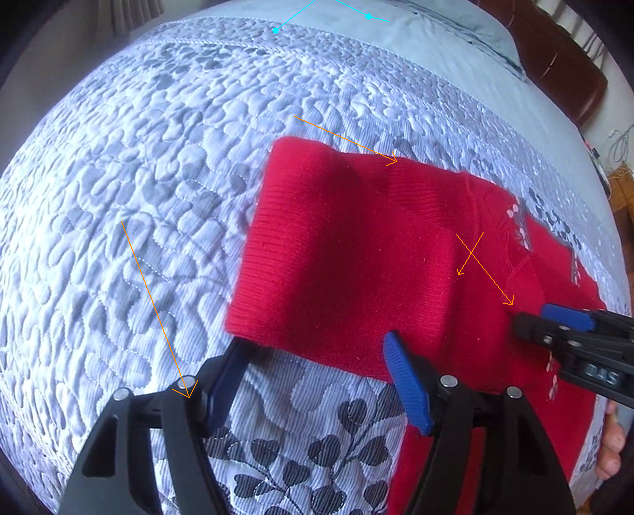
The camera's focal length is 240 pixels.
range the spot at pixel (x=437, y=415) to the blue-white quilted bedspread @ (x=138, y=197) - 0.20 metres
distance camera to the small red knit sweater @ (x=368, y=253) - 0.14 metres
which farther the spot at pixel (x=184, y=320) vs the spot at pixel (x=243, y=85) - the spot at pixel (x=243, y=85)
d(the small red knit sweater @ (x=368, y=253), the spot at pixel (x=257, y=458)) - 0.13 metres
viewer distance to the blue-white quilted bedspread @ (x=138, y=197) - 0.13 metres
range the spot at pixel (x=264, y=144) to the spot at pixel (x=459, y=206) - 0.17 metres
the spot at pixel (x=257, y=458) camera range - 0.10 metres
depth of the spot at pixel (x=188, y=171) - 0.15 metres
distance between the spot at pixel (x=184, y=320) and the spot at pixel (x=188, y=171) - 0.10 metres
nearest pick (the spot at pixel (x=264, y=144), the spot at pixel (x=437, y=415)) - the spot at pixel (x=437, y=415)
